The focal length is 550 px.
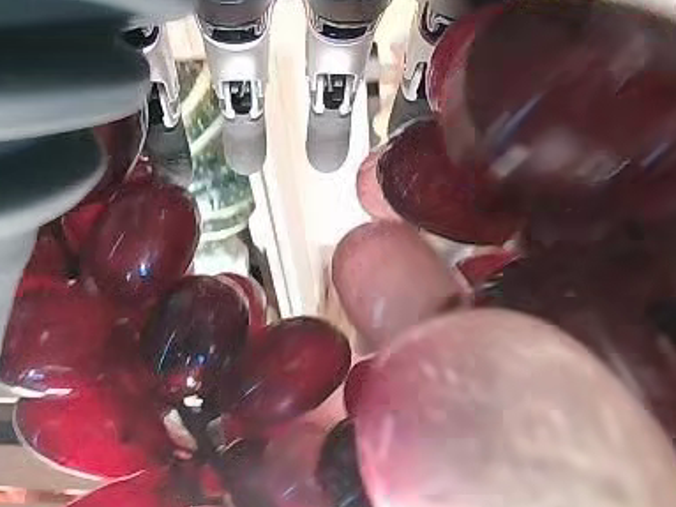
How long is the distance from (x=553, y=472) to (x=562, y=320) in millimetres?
17

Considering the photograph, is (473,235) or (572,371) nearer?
(572,371)

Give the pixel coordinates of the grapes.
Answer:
[518, 497]

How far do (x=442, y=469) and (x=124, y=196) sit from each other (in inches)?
2.75

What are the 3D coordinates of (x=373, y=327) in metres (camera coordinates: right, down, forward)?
(0.005, 0.011, 0.080)

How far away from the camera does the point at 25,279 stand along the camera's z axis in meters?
0.09

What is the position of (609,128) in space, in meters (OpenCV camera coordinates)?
(0.034, -0.015, 0.075)

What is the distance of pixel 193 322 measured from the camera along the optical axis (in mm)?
95

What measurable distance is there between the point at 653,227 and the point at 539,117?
2.0 cm

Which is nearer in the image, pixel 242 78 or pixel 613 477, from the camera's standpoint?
pixel 613 477

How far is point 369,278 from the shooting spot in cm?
8.3

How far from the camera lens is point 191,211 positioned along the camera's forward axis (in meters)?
0.11

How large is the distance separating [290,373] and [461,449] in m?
0.03

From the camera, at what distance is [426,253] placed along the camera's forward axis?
83mm

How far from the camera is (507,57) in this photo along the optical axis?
8.0 cm

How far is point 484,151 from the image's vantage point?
8.1cm

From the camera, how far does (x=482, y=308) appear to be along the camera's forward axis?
0.07 meters

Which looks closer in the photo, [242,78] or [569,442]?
[569,442]
